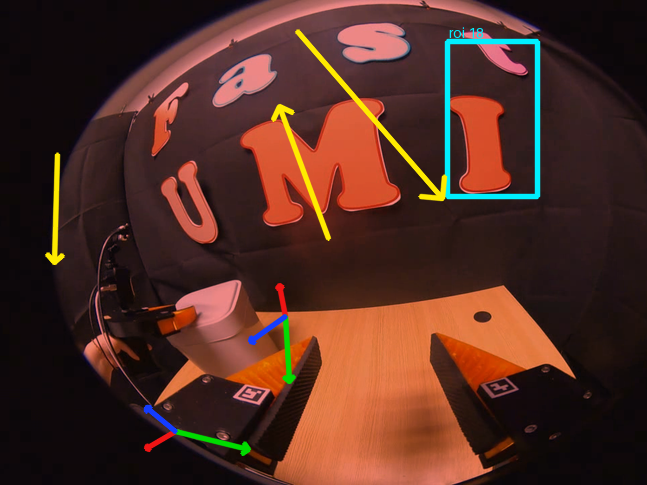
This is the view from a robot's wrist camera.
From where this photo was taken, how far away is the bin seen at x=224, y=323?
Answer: Approximately 33.2 centimeters
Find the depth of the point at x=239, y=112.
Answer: Approximately 46.2 centimeters
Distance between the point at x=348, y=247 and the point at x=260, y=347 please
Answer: Approximately 35.0 centimeters
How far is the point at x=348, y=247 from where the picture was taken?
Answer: Approximately 55.6 centimeters
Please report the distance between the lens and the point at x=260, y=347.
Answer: Approximately 39.9 centimeters
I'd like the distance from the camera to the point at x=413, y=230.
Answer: Approximately 50.5 centimeters
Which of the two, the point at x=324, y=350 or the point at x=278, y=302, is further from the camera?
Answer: The point at x=278, y=302
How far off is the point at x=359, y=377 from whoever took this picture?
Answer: Approximately 37.4 centimeters
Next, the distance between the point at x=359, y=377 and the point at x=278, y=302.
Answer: Approximately 39.3 centimeters
